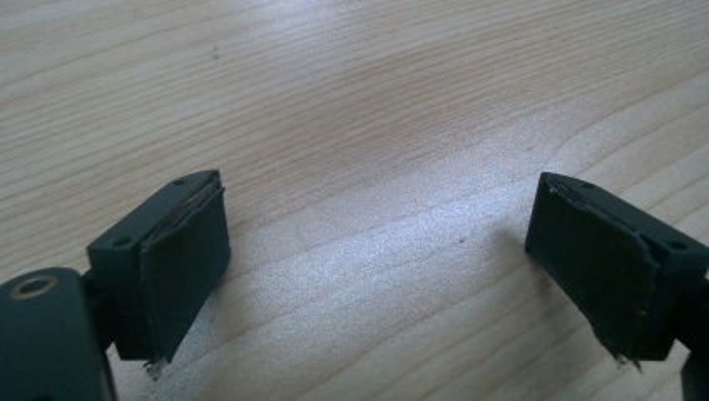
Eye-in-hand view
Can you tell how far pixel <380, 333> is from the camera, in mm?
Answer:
The range from the camera to pixel <380, 333> is 92 millimetres.
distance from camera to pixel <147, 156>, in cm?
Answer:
From where the picture was taken, pixel <147, 156> is about 11.1 centimetres away.
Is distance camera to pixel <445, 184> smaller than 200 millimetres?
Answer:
yes
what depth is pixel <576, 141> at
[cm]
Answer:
Pixel <576, 141> appears at a camera distance of 11.7 centimetres.
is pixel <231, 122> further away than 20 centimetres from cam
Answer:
no
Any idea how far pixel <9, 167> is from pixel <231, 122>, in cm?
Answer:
The distance from pixel <9, 167> to pixel <231, 122> is 6.7 centimetres.
